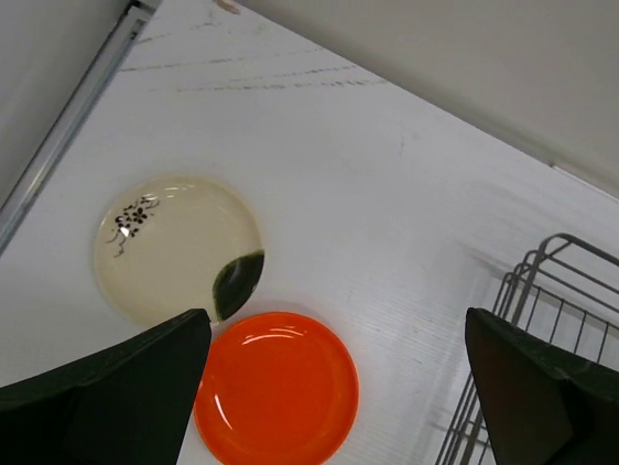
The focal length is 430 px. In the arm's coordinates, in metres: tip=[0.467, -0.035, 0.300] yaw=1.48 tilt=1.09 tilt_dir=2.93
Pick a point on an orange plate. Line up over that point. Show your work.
Orange plate: at (275, 408)
Spot straight below the gripper: (285, 341)
Error right in the image ≈ -0.007 m
Error up in the image ≈ -0.063 m
Image right, in the arm's axes = (cos(yaw), sin(yaw)) = (cos(1.48), sin(1.48)) = (0.091, 0.996)
Image up, in the arm's axes = (-sin(yaw), cos(yaw)) = (-0.996, 0.091)
Move = error right × image right + error up × image up = -0.007 × (0.091, 0.996) + (-0.063) × (-0.996, 0.091) = (0.062, -0.013) m
Goal = tip + move = (0.467, -0.035) + (0.062, -0.013) = (0.529, -0.048) m
Distance to move = √(0.062² + (-0.013)²) = 0.063 m
Lined up before moving (within 0.02 m)? 0.063 ≥ 0.02, so no
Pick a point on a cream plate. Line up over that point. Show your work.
Cream plate: at (177, 247)
Spot straight below the gripper: (285, 341)
Error right in the image ≈ -0.103 m
Error up in the image ≈ 0.089 m
Image right, in the arm's axes = (cos(yaw), sin(yaw)) = (cos(1.48), sin(1.48)) = (0.091, 0.996)
Image up, in the arm's axes = (-sin(yaw), cos(yaw)) = (-0.996, 0.091)
Move = error right × image right + error up × image up = -0.103 × (0.091, 0.996) + 0.089 × (-0.996, 0.091) = (-0.098, -0.094) m
Goal = tip + move = (0.467, -0.035) + (-0.098, -0.094) = (0.369, -0.129) m
Distance to move = √((-0.098)² + (-0.094)²) = 0.136 m
Lined up before moving (within 0.02 m)? 0.136 ≥ 0.02, so no
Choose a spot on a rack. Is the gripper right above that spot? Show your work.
Rack: at (572, 294)
Spot straight below the gripper: (285, 341)
Error right in the image ≈ 0.324 m
Error up in the image ≈ 0.051 m
Image right, in the arm's axes = (cos(yaw), sin(yaw)) = (cos(1.48), sin(1.48)) = (0.091, 0.996)
Image up, in the arm's axes = (-sin(yaw), cos(yaw)) = (-0.996, 0.091)
Move = error right × image right + error up × image up = 0.324 × (0.091, 0.996) + 0.051 × (-0.996, 0.091) = (-0.021, 0.327) m
Goal = tip + move = (0.467, -0.035) + (-0.021, 0.327) = (0.446, 0.292) m
Distance to move = √((-0.021)² + 0.327²) = 0.328 m
Lined up (within 0.02 m)? 0.328 ≥ 0.02, so no
